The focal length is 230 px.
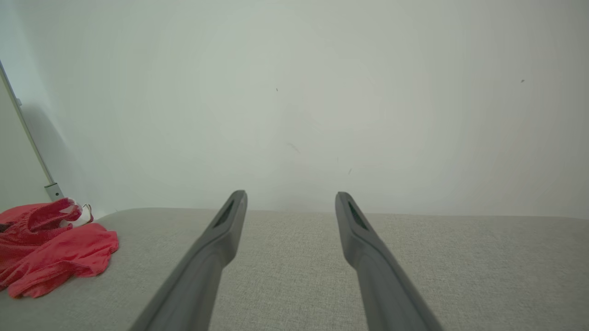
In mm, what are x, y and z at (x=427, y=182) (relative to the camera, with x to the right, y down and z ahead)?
(350, 0, 581)

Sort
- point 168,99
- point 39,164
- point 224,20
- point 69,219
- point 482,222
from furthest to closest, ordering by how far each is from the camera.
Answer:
point 39,164 → point 168,99 → point 224,20 → point 69,219 → point 482,222

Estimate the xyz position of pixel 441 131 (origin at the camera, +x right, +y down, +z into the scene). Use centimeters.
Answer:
(35.3, -12.3, 52.7)

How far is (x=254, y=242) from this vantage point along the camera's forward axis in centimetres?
34.5

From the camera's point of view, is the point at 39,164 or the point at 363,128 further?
the point at 39,164

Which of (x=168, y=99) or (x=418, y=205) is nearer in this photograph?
(x=418, y=205)

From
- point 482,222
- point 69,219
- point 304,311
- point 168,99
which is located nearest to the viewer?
point 304,311

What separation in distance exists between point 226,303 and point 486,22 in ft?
2.22

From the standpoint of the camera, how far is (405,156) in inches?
22.56

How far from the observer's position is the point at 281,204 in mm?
739

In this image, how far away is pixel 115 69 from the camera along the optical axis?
72.6 centimetres

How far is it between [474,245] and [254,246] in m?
0.30

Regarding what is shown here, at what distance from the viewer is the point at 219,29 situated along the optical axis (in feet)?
1.93

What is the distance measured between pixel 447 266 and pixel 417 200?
15.38 inches

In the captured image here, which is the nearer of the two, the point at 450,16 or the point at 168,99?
the point at 450,16

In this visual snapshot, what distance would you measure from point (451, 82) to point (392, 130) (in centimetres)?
15.6

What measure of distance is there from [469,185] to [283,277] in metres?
0.55

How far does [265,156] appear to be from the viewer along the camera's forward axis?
2.261 feet

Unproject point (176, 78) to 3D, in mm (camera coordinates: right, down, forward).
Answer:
(-355, -318, 678)

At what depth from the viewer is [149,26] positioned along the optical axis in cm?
63.8

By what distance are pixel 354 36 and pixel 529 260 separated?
519mm

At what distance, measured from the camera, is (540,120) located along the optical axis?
460 millimetres

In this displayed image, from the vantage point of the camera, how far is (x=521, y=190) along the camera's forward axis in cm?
52.3
